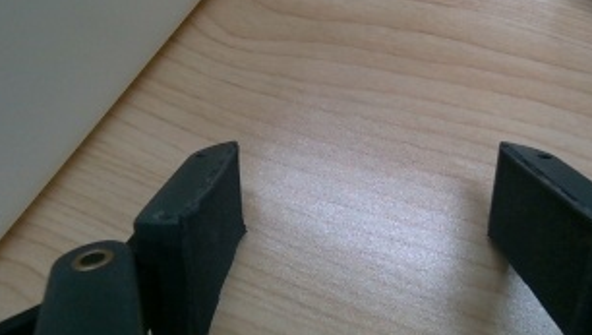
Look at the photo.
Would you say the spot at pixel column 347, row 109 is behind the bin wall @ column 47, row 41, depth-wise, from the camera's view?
Yes
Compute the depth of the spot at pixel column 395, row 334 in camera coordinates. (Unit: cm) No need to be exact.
10 centimetres from the camera.
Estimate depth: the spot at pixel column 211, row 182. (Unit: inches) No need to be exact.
Close to 3 inches.
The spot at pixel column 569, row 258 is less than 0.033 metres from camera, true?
No
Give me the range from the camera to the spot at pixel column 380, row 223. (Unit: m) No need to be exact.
Roughly 0.11 metres from the viewpoint.
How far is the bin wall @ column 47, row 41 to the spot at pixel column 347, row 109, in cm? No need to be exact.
Around 7 centimetres, point to point.
